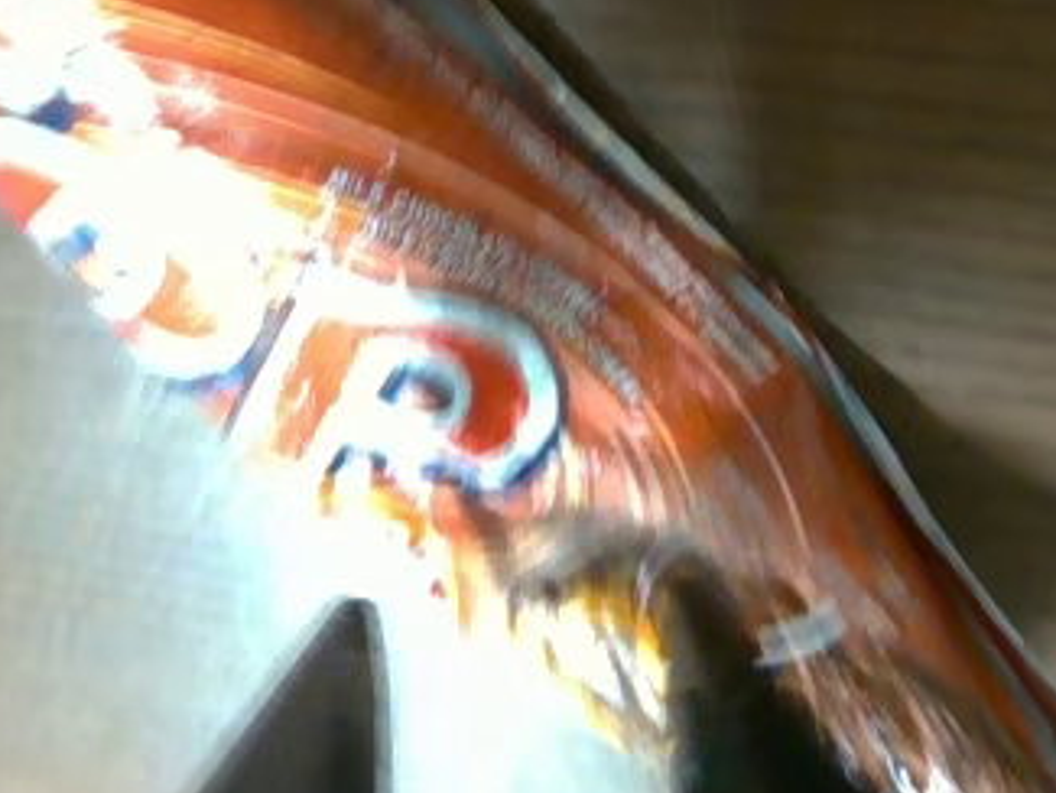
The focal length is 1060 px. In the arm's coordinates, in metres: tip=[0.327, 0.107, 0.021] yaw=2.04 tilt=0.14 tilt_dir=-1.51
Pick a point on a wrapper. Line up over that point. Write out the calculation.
Wrapper: pixel (440, 333)
Going straight down, the gripper lands at: (519, 541)
Offset right in the picture ≈ -0.008 m
Offset up in the picture ≈ 0.024 m
Picture right, in the arm's axes = (cos(yaw), sin(yaw)) = (cos(2.04), sin(2.04)) = (-0.452, 0.892)
Picture up, in the arm's axes = (-sin(yaw), cos(yaw)) = (-0.892, -0.452)
Move = offset right × picture right + offset up × picture up = -0.008 × (-0.452, 0.892) + 0.024 × (-0.892, -0.452) = (-0.018, -0.018) m
New position = tip + move = (0.327, 0.107) + (-0.018, -0.018) = (0.309, 0.089) m
Length of the move = √((-0.018)² + (-0.018)²) = 0.025 m
Lined up to begin with (within 0.02 m)? 0.025 ≥ 0.02, so no
